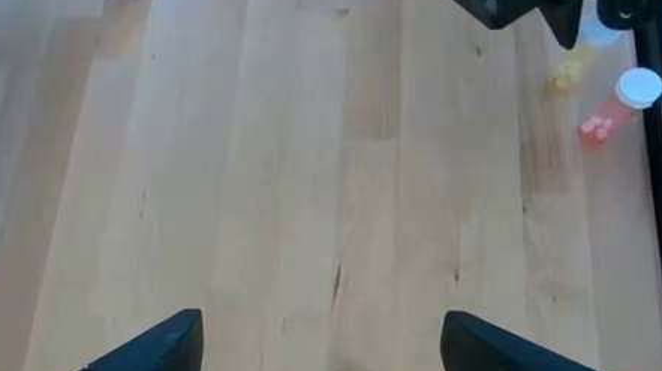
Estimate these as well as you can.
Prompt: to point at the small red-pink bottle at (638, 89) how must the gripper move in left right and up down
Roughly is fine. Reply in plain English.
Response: About 24 cm to the right and 5 cm up.

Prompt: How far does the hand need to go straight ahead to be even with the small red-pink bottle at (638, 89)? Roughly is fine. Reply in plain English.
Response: Roughly 25 cm.

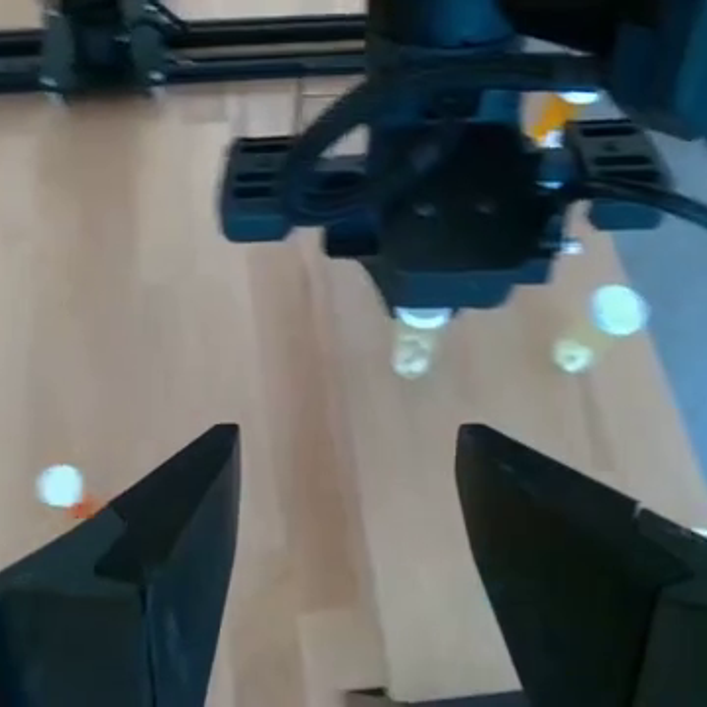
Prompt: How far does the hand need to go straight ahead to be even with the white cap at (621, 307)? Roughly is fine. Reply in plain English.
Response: Roughly 22 cm.

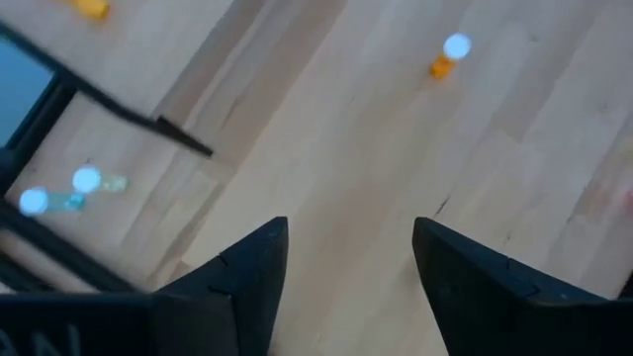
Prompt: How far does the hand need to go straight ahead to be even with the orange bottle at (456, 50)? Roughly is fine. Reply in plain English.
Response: Roughly 28 cm.

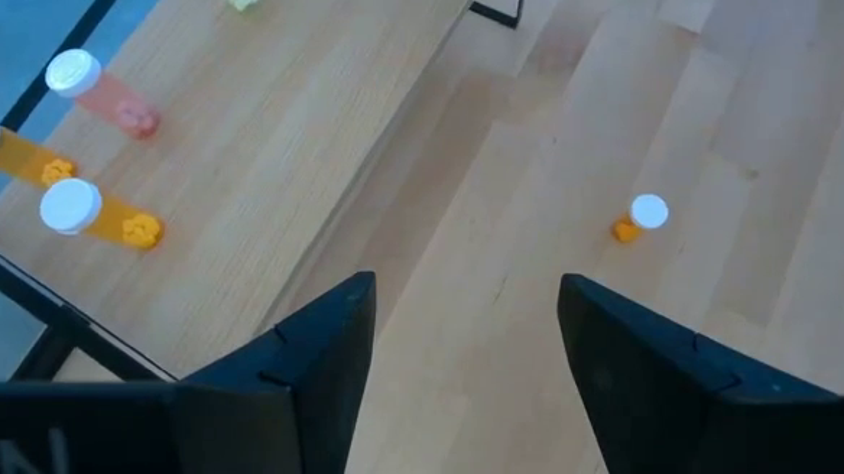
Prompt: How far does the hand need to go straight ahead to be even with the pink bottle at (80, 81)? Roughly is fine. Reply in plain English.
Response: Roughly 16 cm.

